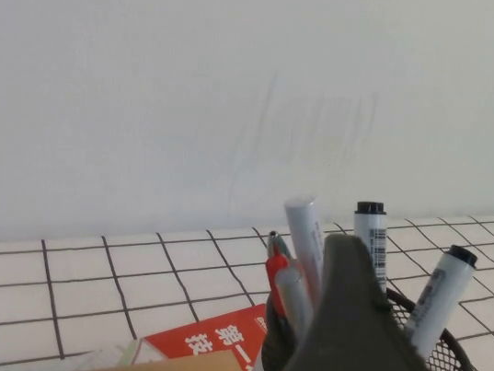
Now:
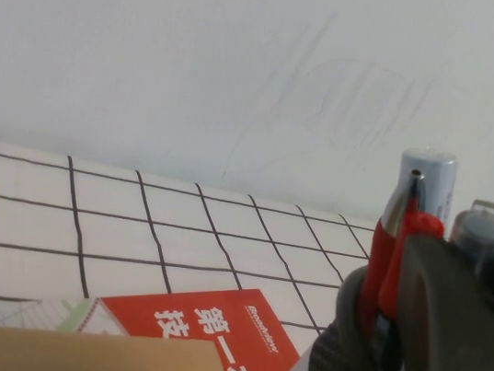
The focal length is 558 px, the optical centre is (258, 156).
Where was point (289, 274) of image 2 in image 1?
hidden
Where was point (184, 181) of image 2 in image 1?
[196, 231]
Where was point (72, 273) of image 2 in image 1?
[121, 325]
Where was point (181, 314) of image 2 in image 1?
[205, 335]
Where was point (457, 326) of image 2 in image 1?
on the gripper
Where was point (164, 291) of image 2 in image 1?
[192, 321]
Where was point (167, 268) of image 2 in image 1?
[193, 304]
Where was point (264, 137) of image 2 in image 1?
[251, 179]
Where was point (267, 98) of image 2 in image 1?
[243, 149]
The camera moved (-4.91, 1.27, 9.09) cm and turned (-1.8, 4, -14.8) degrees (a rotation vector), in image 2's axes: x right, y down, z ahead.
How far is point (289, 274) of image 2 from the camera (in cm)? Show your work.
In image 1: hidden, so can't triangulate
Depth by eye ≈ 36.9 cm
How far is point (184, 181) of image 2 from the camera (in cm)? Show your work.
In image 1: (196, 231)
Lens distortion: small
Corrected for the turn = (196, 231) rotated by (1.8, -4, 14.8) degrees = (142, 191)
Shift in x = 142 - 184 = -42 px
Pixels from centre = 142 - 258 = -116 px
Depth = (focal length · move right - pixels from centre · move ahead) / shift = (558 · (-4.91) - (-116) · 9.09) / (-42) = (-2739.78 - (-1054.44)) / (-42) = -1685.34 / (-42) = 40.1 cm
